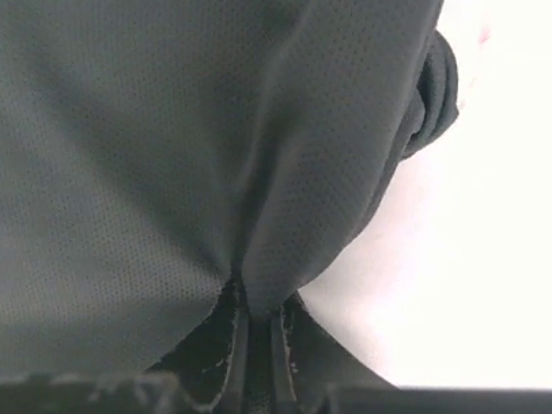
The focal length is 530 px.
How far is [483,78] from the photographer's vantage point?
0.15 m

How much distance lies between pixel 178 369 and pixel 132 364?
81 millimetres

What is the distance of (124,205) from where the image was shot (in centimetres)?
14.3

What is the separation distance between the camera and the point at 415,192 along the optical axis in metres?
0.16

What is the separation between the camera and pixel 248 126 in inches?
5.26

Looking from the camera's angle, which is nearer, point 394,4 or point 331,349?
point 331,349

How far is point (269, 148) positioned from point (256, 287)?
1.30 inches

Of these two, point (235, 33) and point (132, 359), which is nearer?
point (235, 33)

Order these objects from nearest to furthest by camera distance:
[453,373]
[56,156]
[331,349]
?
[331,349] → [56,156] → [453,373]

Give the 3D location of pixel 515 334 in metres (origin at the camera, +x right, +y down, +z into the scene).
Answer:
(0.081, 0.043, 0.180)

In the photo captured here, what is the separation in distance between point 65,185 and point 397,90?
0.09 m

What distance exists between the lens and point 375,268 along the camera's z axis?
16.7 cm

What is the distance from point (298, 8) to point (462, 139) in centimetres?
6.2

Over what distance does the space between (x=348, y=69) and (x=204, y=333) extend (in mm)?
62

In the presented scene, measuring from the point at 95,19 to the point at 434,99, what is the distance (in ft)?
0.28

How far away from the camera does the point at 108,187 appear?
5.58 inches

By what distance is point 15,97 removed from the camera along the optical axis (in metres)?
0.14

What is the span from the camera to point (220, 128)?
0.14 metres

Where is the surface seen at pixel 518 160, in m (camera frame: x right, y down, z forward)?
(0.071, -0.013, 0.157)

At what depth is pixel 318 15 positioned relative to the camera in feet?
0.38

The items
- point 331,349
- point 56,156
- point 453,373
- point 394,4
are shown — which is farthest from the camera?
point 453,373

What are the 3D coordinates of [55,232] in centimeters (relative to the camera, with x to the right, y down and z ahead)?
(-6.1, 0.7, 14.5)

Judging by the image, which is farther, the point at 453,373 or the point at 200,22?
the point at 453,373
